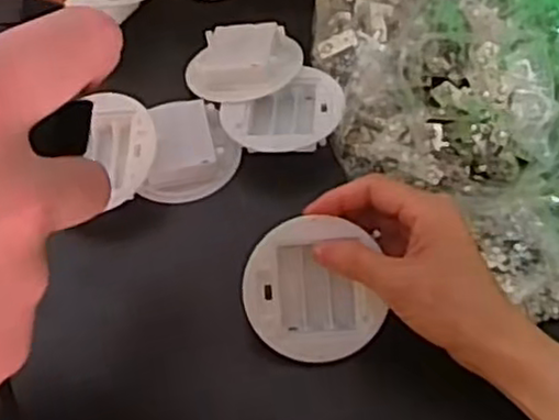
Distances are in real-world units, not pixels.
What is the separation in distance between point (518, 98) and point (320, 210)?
0.680 ft

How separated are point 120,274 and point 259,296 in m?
0.149

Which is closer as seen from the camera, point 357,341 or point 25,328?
point 25,328

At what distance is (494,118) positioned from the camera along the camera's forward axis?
0.548m

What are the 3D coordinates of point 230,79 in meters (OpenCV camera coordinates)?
(-0.035, -0.091, 0.535)

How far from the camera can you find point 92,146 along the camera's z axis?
524mm

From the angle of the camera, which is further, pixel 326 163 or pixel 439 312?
pixel 326 163

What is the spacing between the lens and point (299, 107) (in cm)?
55.3

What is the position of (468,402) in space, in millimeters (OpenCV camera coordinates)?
(117, 119, 462)

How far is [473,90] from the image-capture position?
0.562 metres

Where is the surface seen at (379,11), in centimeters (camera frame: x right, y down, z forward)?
(7.6, -15.0, 57.4)

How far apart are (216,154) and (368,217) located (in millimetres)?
121

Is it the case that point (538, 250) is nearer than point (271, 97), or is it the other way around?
point (538, 250)

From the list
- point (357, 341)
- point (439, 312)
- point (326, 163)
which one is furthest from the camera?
point (326, 163)

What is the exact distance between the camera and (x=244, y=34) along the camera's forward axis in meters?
0.559

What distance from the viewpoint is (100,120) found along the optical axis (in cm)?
52.1

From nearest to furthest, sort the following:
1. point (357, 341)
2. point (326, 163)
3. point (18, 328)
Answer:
point (18, 328)
point (357, 341)
point (326, 163)

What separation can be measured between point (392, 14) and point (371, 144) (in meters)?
0.116

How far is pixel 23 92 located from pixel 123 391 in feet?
1.253

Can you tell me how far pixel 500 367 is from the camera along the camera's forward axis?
0.399 meters

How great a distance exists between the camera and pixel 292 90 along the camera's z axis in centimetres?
55.4

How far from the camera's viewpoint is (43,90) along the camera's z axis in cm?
21.2

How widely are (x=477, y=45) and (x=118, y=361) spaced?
0.356 m
